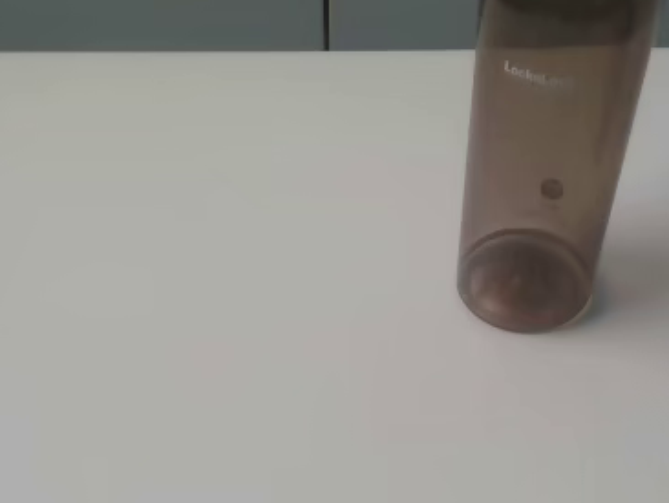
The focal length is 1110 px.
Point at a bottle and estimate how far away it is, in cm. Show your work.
Location: (560, 61)
Endpoints: (471, 146), (622, 162)
Size in the image = √((622 - 471)² + (162 - 146)²) = 152 px
True size ≈ 5.9 cm
Distance = focal length · true size / size in the image = 1110 · 5.9 / 152 = 43.1 cm
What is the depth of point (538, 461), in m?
0.454
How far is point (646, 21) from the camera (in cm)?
39.0
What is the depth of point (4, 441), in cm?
46.5
